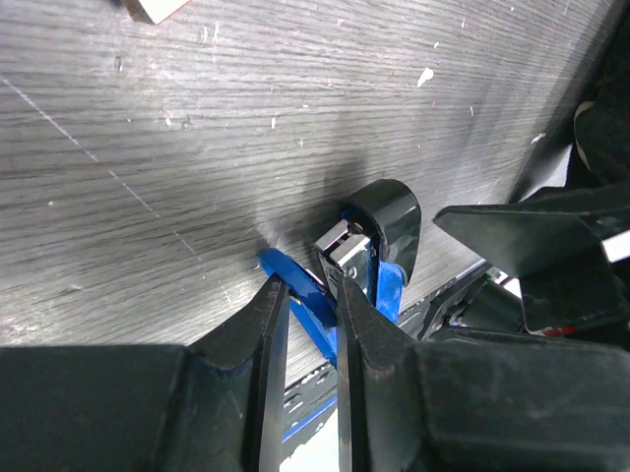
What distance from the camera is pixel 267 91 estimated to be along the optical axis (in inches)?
4.43

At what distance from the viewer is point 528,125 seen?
30.3cm

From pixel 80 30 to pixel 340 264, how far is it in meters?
0.103

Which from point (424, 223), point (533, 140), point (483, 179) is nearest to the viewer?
point (424, 223)

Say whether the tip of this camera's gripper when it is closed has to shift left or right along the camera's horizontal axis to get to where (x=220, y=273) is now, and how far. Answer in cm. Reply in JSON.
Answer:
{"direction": "left", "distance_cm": 3.2}

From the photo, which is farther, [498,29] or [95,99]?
[498,29]

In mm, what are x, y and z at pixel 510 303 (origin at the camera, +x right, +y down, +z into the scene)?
(215, 72, 422)

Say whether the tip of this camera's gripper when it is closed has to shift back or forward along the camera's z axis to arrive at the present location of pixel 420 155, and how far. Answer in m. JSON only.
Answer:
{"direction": "forward", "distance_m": 0.053}

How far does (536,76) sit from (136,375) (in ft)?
1.003

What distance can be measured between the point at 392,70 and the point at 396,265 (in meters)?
0.078

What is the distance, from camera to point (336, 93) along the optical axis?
13.3cm

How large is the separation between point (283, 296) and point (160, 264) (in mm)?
39

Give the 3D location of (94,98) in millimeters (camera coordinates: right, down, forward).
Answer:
(-47, -30, 82)

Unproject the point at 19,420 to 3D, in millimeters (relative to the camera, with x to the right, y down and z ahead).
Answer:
(-24, 15, 31)

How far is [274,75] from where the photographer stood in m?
0.111

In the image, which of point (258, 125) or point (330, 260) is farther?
point (330, 260)

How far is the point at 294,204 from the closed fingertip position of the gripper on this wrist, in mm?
30

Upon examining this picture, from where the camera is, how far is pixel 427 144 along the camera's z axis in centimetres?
20.0

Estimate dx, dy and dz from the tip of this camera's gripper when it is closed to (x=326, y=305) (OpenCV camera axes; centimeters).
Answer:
(0.5, 0.2, -4.2)

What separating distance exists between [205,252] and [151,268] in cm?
1.9

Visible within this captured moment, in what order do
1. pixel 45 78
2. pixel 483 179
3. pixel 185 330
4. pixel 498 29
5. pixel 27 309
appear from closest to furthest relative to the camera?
pixel 45 78 → pixel 27 309 → pixel 185 330 → pixel 498 29 → pixel 483 179

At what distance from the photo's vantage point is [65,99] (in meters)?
0.078

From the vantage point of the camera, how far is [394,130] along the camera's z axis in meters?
0.171

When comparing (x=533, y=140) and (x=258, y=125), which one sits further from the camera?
(x=533, y=140)

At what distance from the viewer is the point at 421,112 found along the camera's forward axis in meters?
0.179

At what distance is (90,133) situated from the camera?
85 mm
